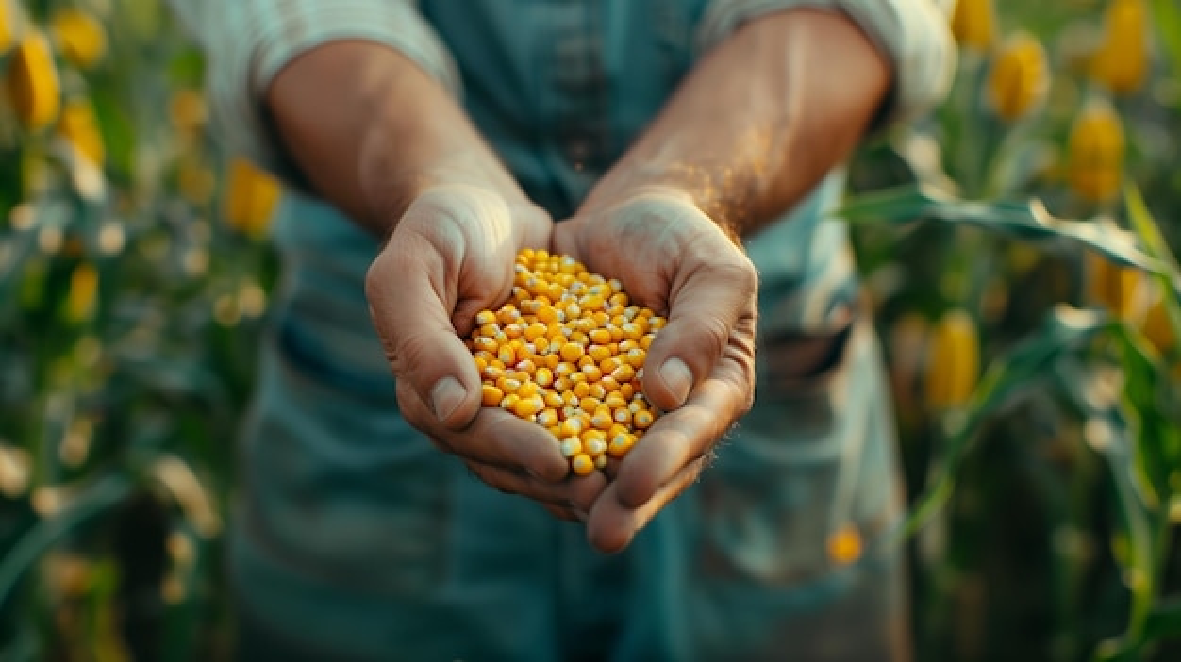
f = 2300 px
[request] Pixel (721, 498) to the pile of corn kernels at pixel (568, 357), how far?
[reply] 24.6cm.
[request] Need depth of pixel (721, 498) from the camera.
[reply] 124.6cm.
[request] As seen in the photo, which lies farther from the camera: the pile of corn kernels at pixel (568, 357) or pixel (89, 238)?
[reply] Pixel (89, 238).
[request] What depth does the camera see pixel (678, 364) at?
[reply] 94.8cm.
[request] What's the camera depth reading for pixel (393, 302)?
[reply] 96.4cm.
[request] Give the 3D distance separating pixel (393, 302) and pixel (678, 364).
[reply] 12.2cm.
